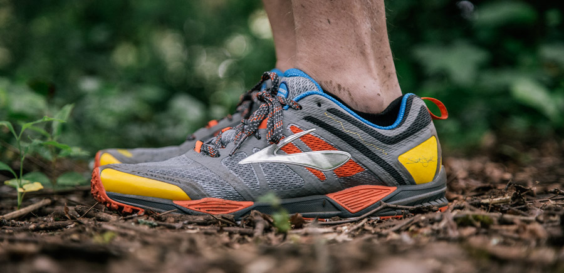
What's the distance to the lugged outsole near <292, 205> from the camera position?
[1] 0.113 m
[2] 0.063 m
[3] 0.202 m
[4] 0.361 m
4
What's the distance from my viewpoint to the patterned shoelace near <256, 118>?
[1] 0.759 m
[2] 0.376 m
2
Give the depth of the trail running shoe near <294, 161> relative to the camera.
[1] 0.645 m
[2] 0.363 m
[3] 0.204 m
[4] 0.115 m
2
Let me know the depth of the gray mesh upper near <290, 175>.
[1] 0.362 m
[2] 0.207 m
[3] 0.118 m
1
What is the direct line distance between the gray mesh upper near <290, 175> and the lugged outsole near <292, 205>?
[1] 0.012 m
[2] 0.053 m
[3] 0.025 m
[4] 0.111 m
3
